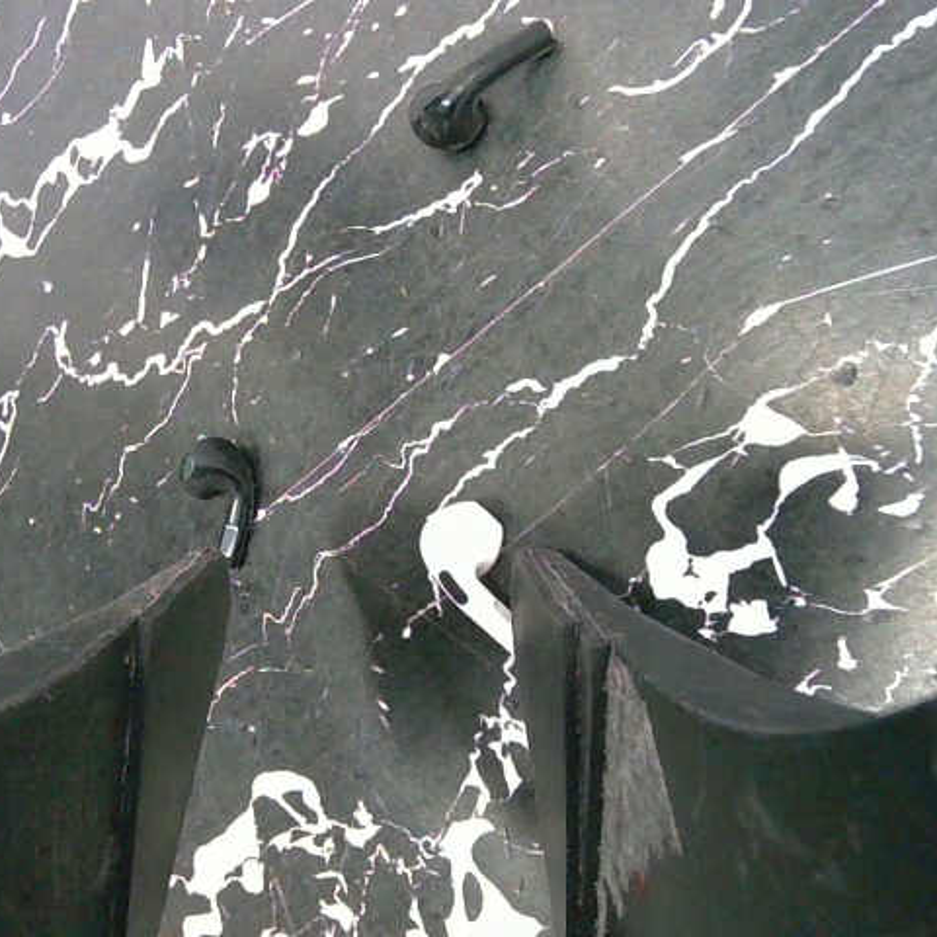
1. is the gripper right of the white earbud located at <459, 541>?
Nope.
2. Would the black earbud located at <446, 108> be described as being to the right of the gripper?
Yep.
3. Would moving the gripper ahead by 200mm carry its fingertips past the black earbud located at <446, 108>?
Yep.
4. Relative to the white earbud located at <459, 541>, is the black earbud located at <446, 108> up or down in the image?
Up.
